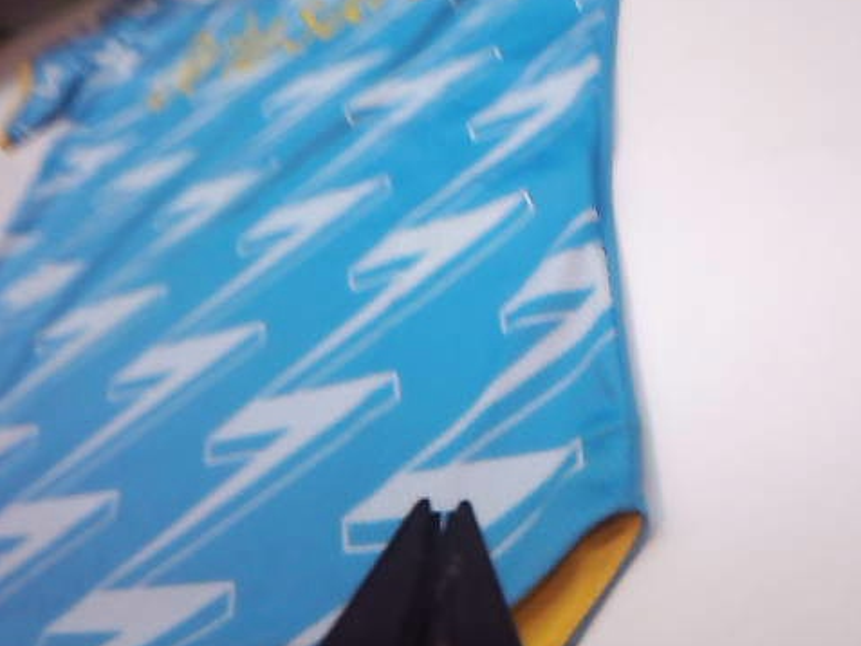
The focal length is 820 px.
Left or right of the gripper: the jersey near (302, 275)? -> left
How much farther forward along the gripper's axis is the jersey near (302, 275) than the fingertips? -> 0.249 meters
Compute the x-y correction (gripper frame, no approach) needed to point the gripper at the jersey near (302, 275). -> left 0.102 meters, down 0.143 meters
